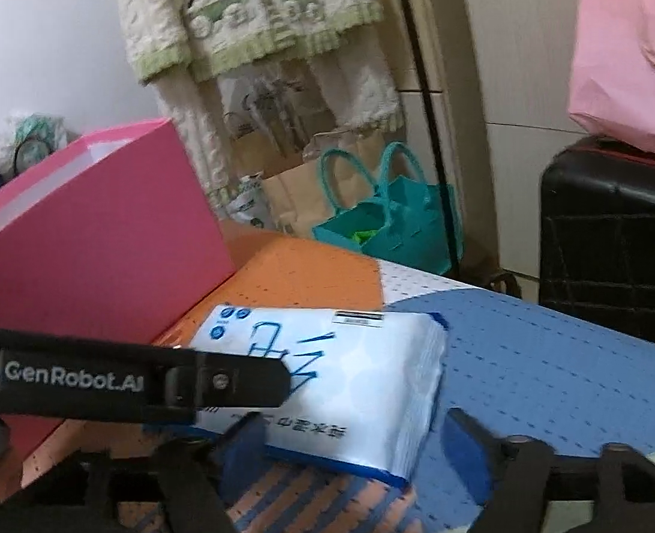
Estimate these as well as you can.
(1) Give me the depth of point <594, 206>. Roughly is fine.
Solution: 56 centimetres.
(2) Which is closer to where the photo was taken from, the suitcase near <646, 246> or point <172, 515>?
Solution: Point <172, 515>, I think.
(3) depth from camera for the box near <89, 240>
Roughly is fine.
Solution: Somewhere near 21 centimetres.
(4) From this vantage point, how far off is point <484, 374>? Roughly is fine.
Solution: It's 17 centimetres away.
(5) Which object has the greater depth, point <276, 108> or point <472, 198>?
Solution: Point <276, 108>, I'd say.
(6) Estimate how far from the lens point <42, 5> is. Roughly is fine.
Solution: It's roughly 101 centimetres from the lens.
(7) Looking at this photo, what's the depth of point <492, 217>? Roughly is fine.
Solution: I'd say 107 centimetres.
